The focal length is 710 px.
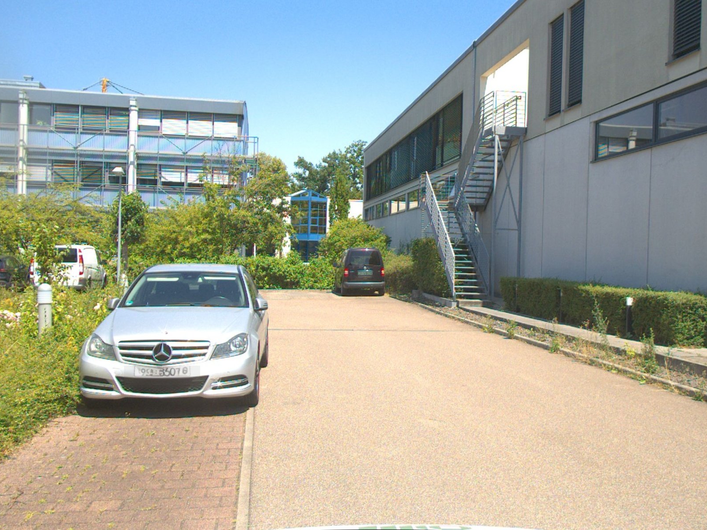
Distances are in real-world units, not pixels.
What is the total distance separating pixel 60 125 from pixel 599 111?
34.8m

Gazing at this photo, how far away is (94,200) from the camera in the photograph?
42.1 meters

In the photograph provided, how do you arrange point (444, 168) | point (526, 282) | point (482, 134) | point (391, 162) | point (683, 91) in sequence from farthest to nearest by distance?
point (391, 162) > point (444, 168) > point (482, 134) > point (526, 282) > point (683, 91)

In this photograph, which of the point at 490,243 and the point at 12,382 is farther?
the point at 490,243

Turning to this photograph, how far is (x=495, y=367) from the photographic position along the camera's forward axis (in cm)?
1053

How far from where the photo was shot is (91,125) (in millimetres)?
42169

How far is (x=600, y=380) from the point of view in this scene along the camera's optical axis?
9554mm

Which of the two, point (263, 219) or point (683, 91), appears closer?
point (683, 91)

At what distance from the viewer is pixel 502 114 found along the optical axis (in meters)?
26.8

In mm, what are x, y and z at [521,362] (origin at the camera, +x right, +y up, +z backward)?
(2647, -1467, -11175)

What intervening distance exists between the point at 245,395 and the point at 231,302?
1491 millimetres

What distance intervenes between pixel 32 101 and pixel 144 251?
1460 centimetres

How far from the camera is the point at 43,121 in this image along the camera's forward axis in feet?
160

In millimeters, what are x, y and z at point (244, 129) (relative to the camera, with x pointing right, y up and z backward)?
(-6730, 7973, -44164)

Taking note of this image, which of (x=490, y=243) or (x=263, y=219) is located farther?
(x=263, y=219)

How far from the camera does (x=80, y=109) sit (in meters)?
41.8

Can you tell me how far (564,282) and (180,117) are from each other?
3176cm

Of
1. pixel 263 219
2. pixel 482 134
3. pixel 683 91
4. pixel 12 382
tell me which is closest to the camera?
pixel 12 382

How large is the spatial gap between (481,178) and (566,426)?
18319 millimetres

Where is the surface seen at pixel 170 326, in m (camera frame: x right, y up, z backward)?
(-1.83, -0.59, -7.21)

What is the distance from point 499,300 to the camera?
22087mm

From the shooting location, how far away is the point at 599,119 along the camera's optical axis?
17.2m

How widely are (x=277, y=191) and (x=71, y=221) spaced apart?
390 inches
